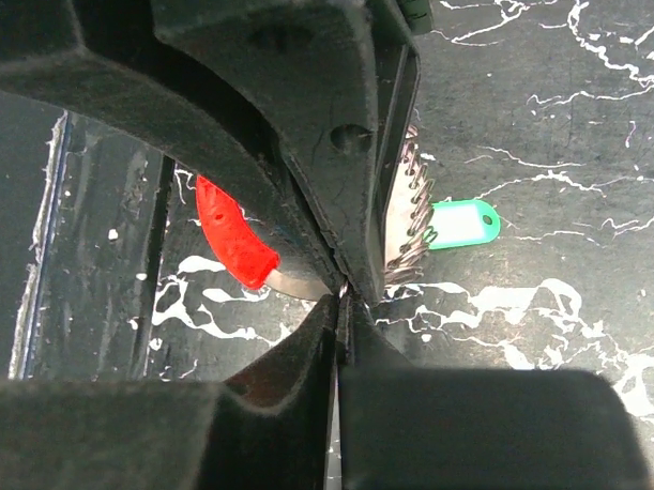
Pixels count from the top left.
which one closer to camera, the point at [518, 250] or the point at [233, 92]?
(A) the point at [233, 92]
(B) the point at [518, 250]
A
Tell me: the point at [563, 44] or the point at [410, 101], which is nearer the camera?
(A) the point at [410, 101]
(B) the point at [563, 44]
A
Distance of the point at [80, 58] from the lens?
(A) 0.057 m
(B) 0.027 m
A
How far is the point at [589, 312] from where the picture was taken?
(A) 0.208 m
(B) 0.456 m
A
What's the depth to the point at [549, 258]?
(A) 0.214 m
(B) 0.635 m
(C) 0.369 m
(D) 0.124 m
A
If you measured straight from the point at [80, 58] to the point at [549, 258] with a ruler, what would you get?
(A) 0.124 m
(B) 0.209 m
B
